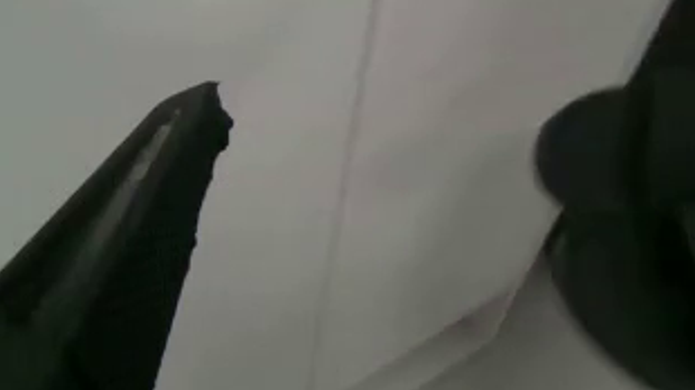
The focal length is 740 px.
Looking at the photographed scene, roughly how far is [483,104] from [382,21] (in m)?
0.114

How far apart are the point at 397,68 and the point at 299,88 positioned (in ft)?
0.177

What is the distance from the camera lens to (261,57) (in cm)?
26.6

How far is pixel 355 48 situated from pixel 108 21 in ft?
0.347

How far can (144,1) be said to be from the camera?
0.223 meters

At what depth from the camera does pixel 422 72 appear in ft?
1.096

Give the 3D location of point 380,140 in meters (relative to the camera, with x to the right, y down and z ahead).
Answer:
(0.016, -0.027, 0.347)

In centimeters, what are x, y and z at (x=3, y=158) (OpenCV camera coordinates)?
(-9.8, -1.1, 22.4)

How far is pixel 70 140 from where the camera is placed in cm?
23.5

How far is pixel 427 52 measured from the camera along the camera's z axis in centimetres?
32.7

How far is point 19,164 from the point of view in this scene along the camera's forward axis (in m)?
0.228

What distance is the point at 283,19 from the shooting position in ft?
0.859

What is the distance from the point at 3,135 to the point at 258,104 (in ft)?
0.296

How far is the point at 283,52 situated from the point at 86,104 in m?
0.073

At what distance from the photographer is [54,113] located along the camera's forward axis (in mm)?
226

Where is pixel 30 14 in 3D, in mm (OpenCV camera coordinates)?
(-85, -49, 204)

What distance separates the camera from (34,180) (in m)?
0.235
